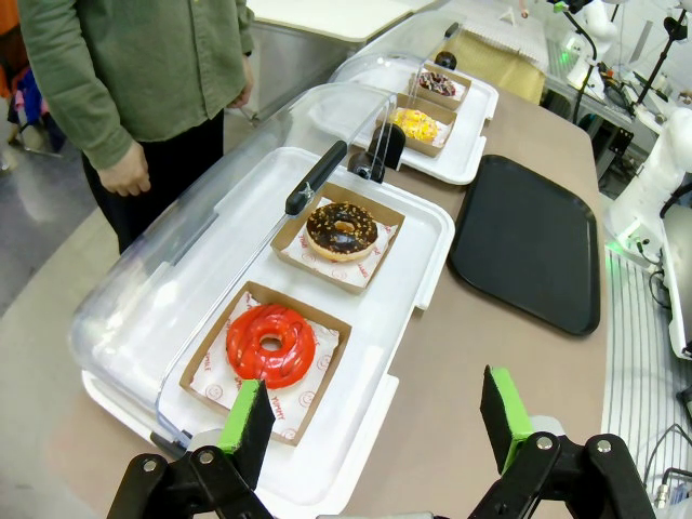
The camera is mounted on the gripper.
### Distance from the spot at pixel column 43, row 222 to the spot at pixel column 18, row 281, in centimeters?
roughly 32.8 centimeters

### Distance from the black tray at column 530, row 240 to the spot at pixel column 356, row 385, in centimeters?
roughly 38.8 centimeters

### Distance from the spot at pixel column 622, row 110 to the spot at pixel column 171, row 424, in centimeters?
roughly 221.3 centimeters

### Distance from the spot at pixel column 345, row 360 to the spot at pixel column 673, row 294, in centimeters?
roughly 84.1 centimeters

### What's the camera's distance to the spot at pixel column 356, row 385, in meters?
Maybe 0.414 meters.

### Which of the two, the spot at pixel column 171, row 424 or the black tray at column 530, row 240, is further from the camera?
The black tray at column 530, row 240 is further away.

